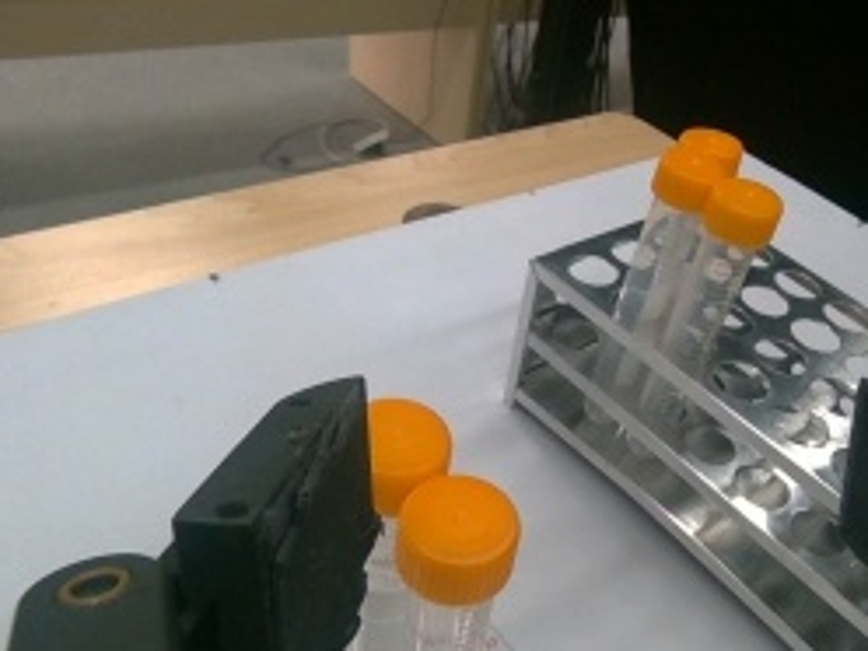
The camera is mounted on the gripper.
Depth to the orange cap seen at (456, 516), please. A rough figure will do. Spell it out. Five inches.
Across, is the orange cap seen at (456, 516) bigger than 1.3 inches? No.
